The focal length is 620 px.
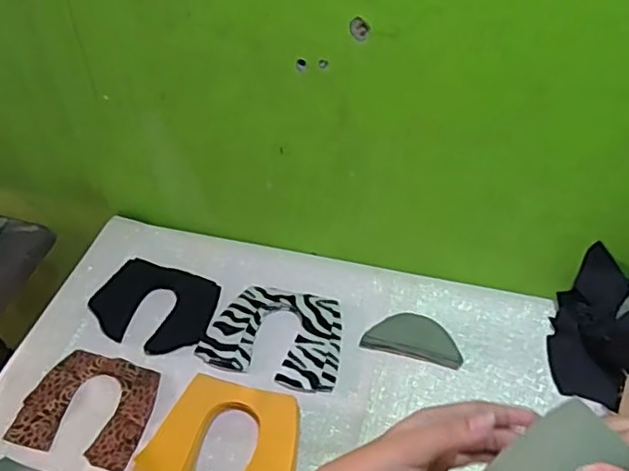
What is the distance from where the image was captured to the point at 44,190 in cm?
93.3

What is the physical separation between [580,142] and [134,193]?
58.0 centimetres

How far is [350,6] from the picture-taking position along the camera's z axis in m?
0.605

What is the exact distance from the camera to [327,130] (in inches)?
28.34

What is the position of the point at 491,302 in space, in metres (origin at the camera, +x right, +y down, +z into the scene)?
(0.229, 0.087, 0.803)

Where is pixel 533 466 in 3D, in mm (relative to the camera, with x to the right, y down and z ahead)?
(107, 114, 306)

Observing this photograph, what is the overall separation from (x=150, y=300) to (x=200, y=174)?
17.7cm

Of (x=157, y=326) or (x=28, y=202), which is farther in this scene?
(x=28, y=202)

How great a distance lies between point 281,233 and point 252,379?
22.0 centimetres

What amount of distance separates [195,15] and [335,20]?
0.503ft

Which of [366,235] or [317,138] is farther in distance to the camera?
[366,235]

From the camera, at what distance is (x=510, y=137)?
65.8 centimetres

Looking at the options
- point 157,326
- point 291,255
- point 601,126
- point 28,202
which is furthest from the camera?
point 28,202

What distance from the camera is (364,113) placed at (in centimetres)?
68.8

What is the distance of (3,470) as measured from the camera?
2.115 feet

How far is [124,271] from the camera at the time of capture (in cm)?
83.3

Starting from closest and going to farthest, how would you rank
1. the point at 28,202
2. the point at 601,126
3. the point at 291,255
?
the point at 601,126 < the point at 291,255 < the point at 28,202

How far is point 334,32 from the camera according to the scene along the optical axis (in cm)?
63.0

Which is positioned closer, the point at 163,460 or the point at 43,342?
the point at 163,460

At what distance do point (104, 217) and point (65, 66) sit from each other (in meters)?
0.236

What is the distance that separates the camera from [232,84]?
2.324 feet

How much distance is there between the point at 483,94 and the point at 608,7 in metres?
0.133

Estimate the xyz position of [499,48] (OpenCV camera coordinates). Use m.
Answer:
(0.178, -0.179, 0.596)
